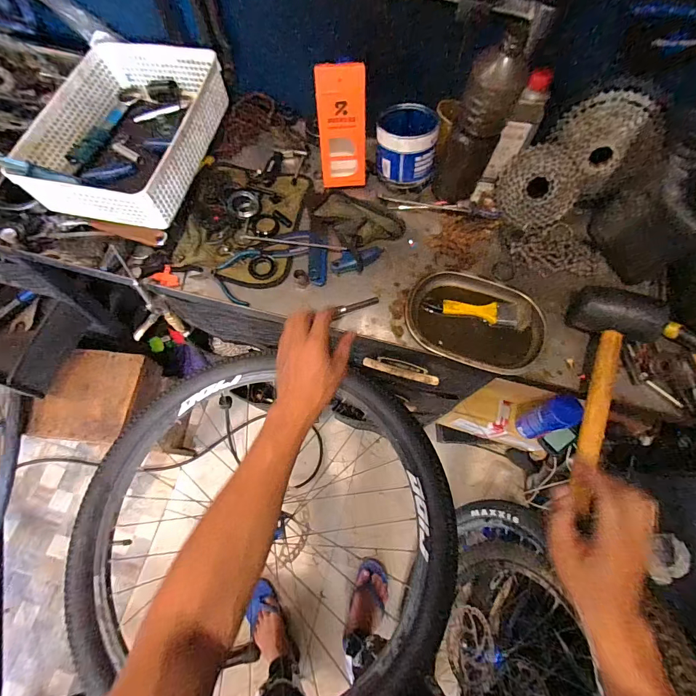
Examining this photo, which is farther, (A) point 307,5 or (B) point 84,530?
(B) point 84,530

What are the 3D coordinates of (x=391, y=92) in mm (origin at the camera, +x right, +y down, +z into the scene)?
(70, -415, 601)

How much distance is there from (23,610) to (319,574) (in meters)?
0.94

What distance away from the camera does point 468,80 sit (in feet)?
1.65

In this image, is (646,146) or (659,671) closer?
(659,671)

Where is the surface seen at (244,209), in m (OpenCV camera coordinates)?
(-0.182, -0.245, 0.655)

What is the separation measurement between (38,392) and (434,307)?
1.01 metres

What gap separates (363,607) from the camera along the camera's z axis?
1165mm

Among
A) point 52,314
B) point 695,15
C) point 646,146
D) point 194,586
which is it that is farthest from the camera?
point 52,314

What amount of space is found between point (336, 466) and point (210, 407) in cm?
51.0

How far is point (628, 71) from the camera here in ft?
1.72

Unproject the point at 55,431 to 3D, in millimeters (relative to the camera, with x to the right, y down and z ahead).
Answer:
(-777, 222, 984)

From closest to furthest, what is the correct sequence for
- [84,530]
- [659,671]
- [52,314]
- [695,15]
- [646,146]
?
[659,671] < [695,15] < [646,146] < [84,530] < [52,314]

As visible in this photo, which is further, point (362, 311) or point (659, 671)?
point (362, 311)

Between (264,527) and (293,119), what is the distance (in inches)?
27.97

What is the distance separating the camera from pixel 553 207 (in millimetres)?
620

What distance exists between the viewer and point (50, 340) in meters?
0.96

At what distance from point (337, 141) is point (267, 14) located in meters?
0.22

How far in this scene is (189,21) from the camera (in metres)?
0.61

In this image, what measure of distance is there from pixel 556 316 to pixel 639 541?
34.4 centimetres

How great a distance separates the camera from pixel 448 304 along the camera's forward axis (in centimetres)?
59.4

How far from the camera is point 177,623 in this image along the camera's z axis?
0.929 feet

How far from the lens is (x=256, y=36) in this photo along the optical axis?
0.62 m
